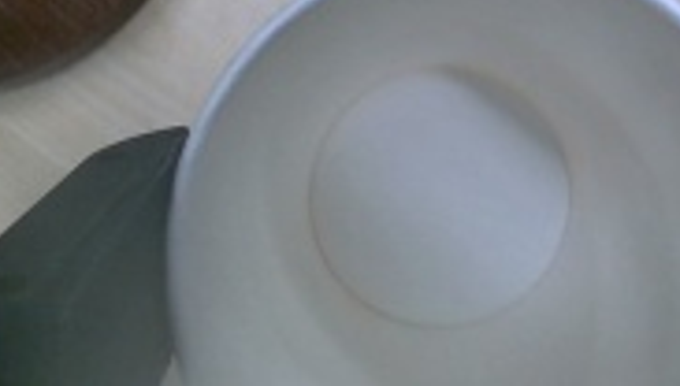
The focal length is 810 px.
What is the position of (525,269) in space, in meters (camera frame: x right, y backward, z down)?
(0.036, -0.156, 0.015)

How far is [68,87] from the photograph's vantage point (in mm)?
174

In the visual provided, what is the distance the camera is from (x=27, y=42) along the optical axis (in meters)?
0.161

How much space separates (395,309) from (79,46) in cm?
8.0

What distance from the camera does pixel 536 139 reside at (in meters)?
0.149

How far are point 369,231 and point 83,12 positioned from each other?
0.070 m

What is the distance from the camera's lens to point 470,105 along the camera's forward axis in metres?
0.150

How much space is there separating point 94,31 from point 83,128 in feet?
0.074

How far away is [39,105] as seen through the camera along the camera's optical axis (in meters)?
0.174

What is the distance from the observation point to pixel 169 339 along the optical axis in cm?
9.3

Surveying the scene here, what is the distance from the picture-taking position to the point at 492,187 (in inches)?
6.09

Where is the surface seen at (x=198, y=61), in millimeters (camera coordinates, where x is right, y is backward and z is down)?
(-29, -171, -28)

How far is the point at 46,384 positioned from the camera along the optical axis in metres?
0.070

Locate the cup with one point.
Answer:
(447, 50)
